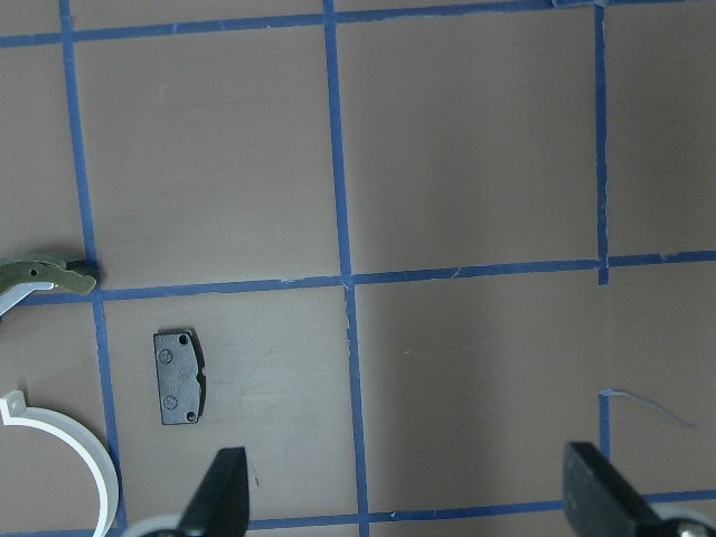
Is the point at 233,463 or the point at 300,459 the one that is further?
the point at 300,459

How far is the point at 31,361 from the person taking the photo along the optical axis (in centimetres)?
50.2

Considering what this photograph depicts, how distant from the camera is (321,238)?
491 millimetres

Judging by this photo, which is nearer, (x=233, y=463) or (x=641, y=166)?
(x=233, y=463)

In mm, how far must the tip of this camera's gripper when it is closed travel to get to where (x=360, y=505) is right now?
398

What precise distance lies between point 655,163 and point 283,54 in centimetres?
35.9

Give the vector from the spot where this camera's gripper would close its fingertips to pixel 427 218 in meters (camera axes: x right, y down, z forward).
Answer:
(0.051, -0.106, 0.329)

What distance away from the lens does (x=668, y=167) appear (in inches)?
19.05

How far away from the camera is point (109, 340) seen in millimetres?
500

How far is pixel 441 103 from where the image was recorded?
47.8 centimetres

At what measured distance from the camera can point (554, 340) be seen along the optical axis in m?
0.500

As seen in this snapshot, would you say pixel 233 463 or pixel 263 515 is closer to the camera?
pixel 233 463

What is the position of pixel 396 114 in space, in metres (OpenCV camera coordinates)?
(0.033, -0.144, 0.479)

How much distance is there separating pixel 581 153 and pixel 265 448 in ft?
1.354

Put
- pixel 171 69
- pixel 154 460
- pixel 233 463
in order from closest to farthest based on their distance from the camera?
pixel 233 463, pixel 171 69, pixel 154 460

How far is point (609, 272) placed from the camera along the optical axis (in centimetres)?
49.4

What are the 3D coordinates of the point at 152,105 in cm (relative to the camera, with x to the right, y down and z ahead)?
(-19.2, -15.2, 47.8)

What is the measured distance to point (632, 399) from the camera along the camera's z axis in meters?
0.506

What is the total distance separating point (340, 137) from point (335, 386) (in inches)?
9.37

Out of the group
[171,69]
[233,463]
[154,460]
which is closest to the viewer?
[233,463]

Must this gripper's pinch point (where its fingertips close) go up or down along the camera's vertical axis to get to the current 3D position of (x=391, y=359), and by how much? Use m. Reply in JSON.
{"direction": "down", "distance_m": 0.029}

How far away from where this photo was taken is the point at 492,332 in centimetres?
49.9

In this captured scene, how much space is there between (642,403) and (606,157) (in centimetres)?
24.1

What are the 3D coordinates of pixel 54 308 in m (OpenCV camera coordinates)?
(-0.294, 0.036, 0.497)

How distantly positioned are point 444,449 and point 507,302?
157 millimetres

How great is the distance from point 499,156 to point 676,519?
41.5 centimetres

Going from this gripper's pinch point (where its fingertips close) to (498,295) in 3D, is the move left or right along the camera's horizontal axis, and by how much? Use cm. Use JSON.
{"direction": "right", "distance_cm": 11.9}
